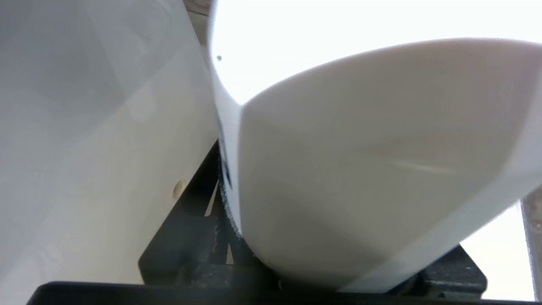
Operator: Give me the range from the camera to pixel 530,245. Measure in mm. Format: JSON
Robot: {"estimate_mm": 230}
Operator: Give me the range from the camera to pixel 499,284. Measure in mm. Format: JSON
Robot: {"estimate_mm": 216}
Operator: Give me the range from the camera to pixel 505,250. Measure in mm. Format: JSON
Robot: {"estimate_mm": 229}
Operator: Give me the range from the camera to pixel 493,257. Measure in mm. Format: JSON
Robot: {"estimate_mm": 226}
